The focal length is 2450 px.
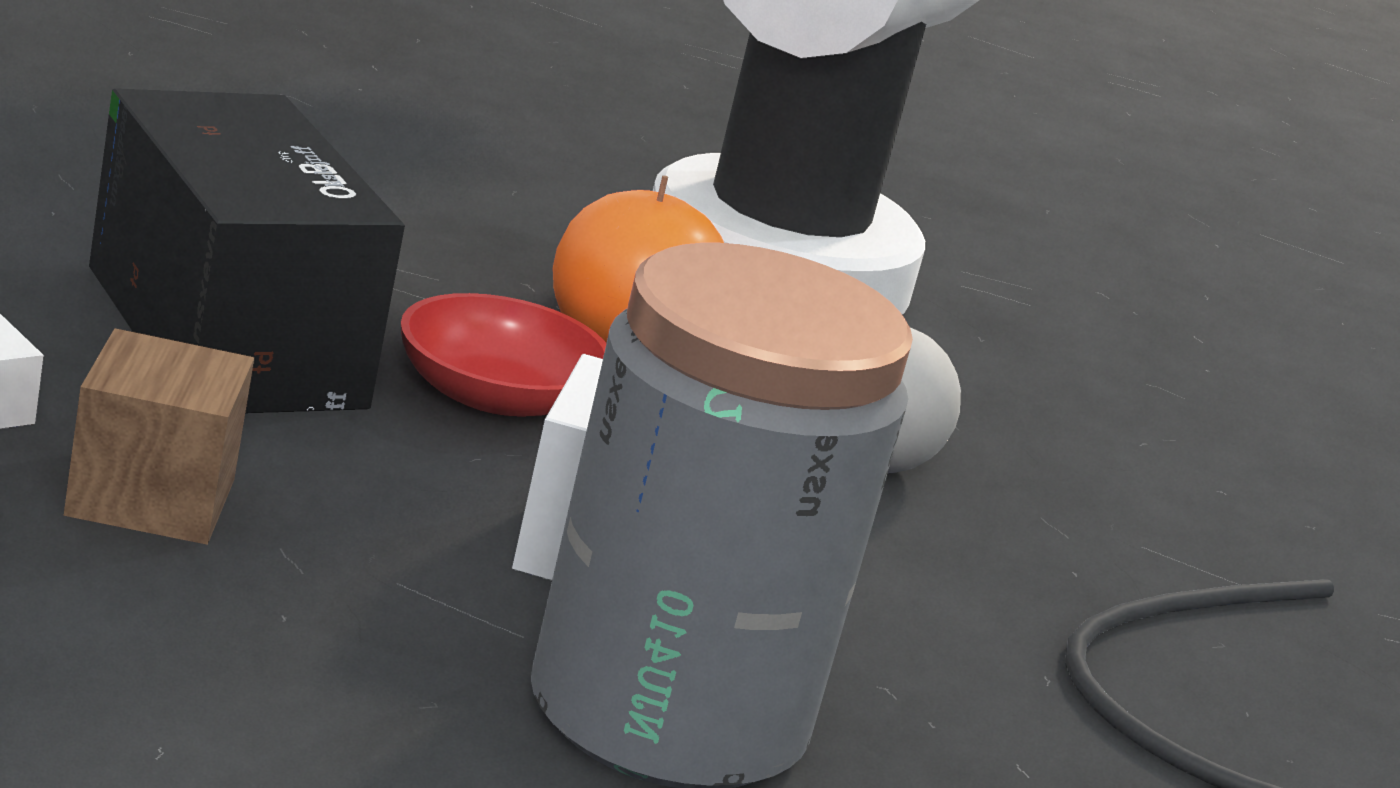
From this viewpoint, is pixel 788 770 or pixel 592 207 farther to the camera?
pixel 592 207

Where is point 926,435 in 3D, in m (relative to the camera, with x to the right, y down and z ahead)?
(0.084, 0.015, 0.904)

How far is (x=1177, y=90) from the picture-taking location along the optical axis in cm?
153.0

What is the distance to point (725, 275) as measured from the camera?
693 millimetres

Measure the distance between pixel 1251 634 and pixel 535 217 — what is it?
1.248 ft

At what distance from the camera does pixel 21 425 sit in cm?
81.3

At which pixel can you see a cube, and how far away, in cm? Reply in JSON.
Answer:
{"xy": [158, 436], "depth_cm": 75.7}

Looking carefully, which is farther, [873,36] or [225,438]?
[873,36]

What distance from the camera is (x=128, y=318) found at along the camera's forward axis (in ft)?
2.947

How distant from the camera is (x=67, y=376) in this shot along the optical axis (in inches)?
33.61

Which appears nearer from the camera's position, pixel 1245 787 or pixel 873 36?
pixel 1245 787

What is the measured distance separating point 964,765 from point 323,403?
26.9cm

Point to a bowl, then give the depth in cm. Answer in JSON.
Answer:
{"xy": [496, 350], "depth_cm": 94.0}

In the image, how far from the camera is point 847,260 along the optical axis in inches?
40.58

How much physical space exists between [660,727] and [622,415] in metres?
0.091

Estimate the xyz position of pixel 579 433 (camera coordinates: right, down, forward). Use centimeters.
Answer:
(-3.8, 1.3, 77.8)

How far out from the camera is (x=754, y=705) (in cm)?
69.5

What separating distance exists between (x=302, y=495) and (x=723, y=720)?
0.193 metres

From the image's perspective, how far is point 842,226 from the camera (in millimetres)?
1049
